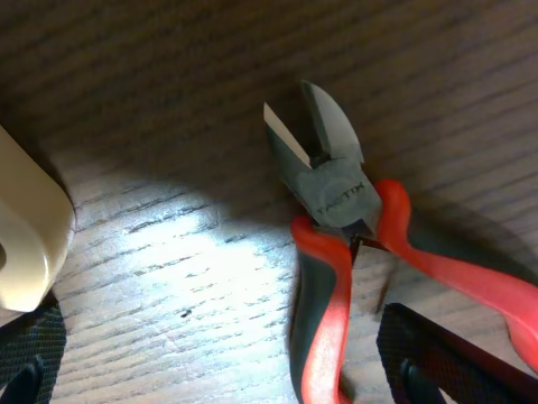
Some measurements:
Query: From the fingertips, how would one move along the gripper's axes to arrive at the pliers in centimeters? Answer in JSON. Count right and down and forward as positive.
Result: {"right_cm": 2.8, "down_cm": -3.9, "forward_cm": -0.8}
